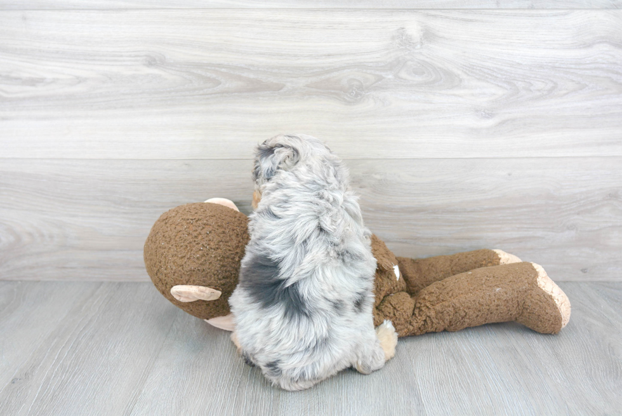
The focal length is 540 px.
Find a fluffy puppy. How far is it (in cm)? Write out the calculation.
Position in the image: (307, 272)
Endpoints: (296, 136), (317, 382)
Apparent size = sqrt((317 - 296)**2 + (382 - 136)**2) = 247 px
True size ~ 23.3 cm
Distance from the camera = focal length * true size / apparent size = 540 * 23.3 / 247 = 50.9 cm
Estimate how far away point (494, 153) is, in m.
0.677
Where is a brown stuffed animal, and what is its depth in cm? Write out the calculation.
Position in the image: (401, 284)
Endpoints: (144, 252), (569, 306)
Apparent size = sqrt((569 - 144)**2 + (306 - 252)**2) = 428 px
True size ~ 47.3 cm
Distance from the camera = focal length * true size / apparent size = 540 * 47.3 / 428 = 59.7 cm
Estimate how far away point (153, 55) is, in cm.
65.5
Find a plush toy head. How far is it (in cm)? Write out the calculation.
Position in the image: (197, 256)
Endpoints: (191, 314), (204, 202)
Apparent size = sqrt((204 - 191)**2 + (314 - 202)**2) = 113 px
True size ~ 11.6 cm
Distance from the camera = focal length * true size / apparent size = 540 * 11.6 / 113 = 55.4 cm
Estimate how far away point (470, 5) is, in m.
0.638
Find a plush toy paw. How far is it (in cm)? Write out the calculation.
Position in the image: (546, 305)
Endpoints: (541, 266), (547, 333)
Apparent size = sqrt((547 - 541)**2 + (333 - 266)**2) = 67 px
True size ~ 7.4 cm
Distance from the camera = focal length * true size / apparent size = 540 * 7.4 / 67 = 59.6 cm
